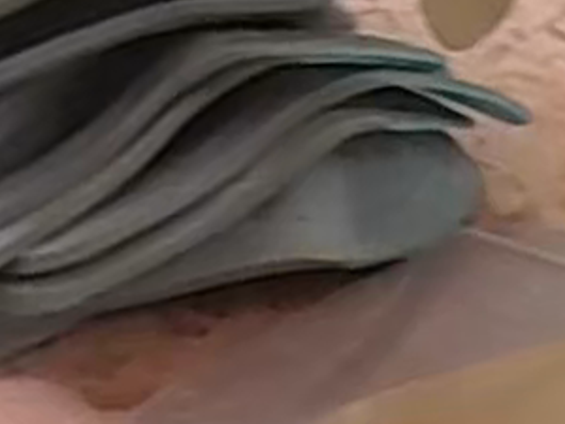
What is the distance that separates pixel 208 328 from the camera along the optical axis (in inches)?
24.38

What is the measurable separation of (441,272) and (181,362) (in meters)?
0.117

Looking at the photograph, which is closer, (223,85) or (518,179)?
(223,85)

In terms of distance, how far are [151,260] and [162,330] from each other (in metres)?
0.040

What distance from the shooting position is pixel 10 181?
0.614m

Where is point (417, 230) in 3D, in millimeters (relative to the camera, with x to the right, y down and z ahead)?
(60, 9, 641)

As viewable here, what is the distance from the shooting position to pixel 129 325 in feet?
2.069

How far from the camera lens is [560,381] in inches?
19.68

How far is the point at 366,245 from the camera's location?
2.015 ft

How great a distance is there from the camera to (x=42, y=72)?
601 mm

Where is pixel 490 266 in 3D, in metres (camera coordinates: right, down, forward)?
(0.091, 0.024, 0.623)

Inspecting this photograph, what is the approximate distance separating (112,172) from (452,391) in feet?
0.605

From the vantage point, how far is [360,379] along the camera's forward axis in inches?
22.98

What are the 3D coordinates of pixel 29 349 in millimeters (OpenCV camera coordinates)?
(-104, 57, 618)

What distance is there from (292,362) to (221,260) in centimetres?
5.9

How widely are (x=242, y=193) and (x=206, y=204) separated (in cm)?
1.7

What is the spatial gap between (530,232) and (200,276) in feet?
0.507

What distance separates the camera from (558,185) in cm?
69.2

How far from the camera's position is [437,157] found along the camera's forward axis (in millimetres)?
664

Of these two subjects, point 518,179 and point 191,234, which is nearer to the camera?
point 191,234
